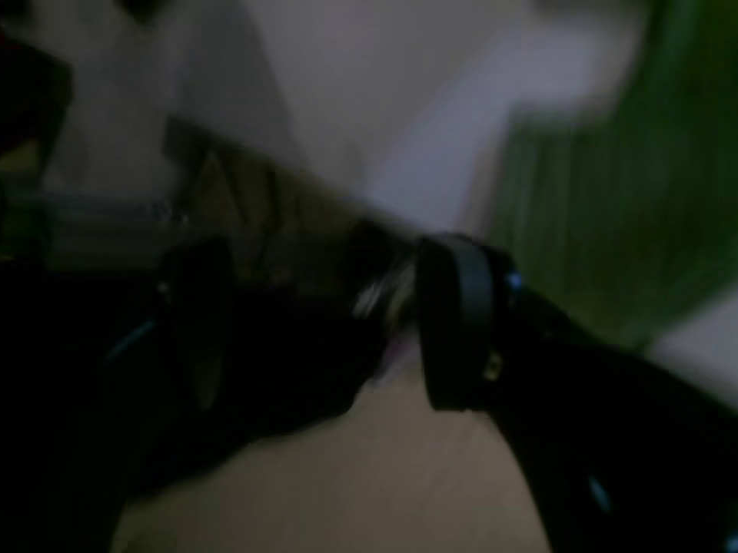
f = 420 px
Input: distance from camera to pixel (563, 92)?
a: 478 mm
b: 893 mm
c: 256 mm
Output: c
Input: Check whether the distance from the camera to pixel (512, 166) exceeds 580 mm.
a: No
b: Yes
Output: a
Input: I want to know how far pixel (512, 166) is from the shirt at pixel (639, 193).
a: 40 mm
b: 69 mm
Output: b
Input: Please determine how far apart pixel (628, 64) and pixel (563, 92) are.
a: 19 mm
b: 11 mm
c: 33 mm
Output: c
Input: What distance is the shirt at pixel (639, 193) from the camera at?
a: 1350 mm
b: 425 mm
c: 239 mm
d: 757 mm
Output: c
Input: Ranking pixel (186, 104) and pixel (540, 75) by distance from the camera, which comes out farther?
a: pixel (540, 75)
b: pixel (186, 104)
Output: b
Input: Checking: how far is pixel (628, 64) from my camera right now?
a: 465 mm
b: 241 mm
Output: b
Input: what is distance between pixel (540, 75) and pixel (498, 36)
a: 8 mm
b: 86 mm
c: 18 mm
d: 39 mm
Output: d
